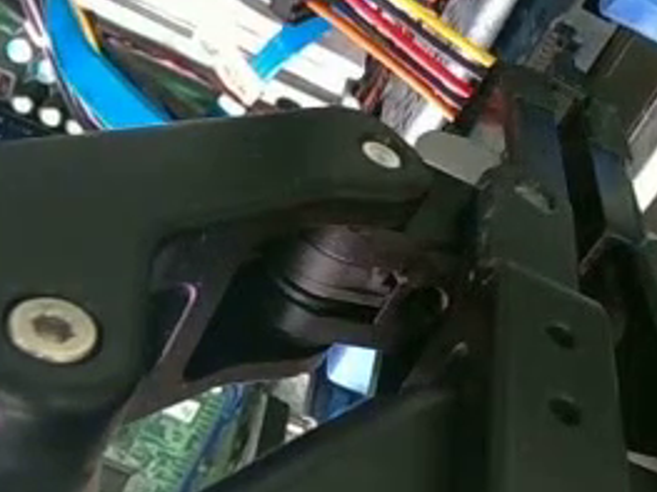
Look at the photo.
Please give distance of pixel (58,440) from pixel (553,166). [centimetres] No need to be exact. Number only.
8

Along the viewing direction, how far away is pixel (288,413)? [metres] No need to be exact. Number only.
0.38

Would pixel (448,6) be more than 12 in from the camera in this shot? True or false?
false

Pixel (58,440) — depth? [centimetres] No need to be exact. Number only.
7

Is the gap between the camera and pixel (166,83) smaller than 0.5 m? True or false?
true

